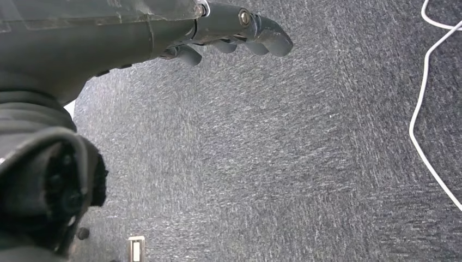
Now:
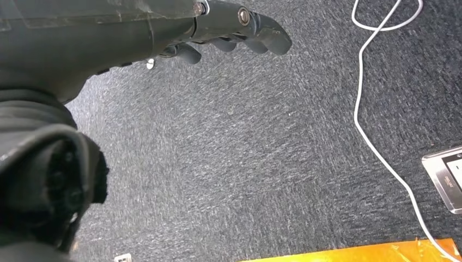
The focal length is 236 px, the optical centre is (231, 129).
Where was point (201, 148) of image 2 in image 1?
[227, 141]
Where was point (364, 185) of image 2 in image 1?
[413, 207]
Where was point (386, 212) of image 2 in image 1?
[438, 241]
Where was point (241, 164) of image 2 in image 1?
[269, 162]
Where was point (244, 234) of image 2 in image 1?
[265, 238]
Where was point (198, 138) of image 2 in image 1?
[225, 129]
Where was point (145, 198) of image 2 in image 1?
[164, 184]
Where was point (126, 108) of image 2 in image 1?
[151, 90]
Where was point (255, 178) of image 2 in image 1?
[284, 180]
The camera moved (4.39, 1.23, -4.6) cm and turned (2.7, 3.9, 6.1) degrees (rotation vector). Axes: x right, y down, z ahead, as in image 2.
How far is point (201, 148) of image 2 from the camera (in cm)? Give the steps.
Same point in image 1: (227, 141)
Lens distortion: small
Corrected for the turn = (227, 141) rotated by (-2.7, -3.9, -6.1) degrees = (213, 153)
Disparity in x = 213 - 201 = 12 px
Pixels from centre = 213 - 231 = -18 px
Depth = (focal length * move right - pixels from centre * move ahead) / disparity = (236 * 4.39 - (-18) * (-4.6)) / 12 = (1036.04 - 82.8) / 12 = 953.24 / 12 = 79.4 cm
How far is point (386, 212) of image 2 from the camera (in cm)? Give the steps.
Same point in image 1: (438, 241)
Lens distortion: small
Corrected for the turn = (438, 241) rotated by (-2.7, -3.9, -6.1) degrees = (426, 227)
Disparity in x = 426 - 386 = 40 px
Pixels from centre = 426 - 231 = 195 px
Depth = (focal length * move right - pixels from centre * move ahead) / disparity = (236 * 4.39 - 195 * (-4.6)) / 40 = (1036.04 - (-897)) / 40 = 1933.04 / 40 = 48.3 cm
